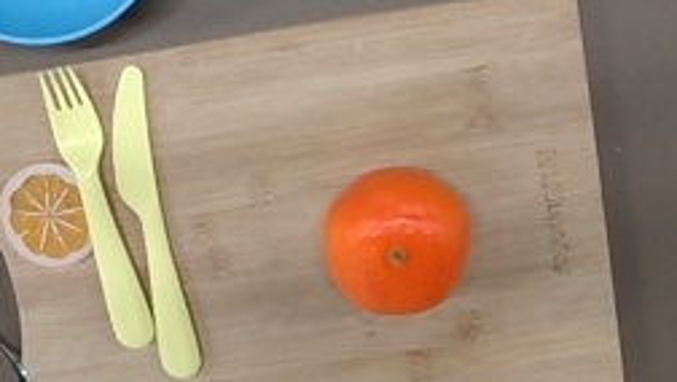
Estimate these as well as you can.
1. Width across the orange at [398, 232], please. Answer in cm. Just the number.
7.0
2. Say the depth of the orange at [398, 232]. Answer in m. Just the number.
0.503
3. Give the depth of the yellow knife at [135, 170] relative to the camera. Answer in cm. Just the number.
55.4
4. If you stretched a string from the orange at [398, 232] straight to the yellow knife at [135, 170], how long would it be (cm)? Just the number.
14.9
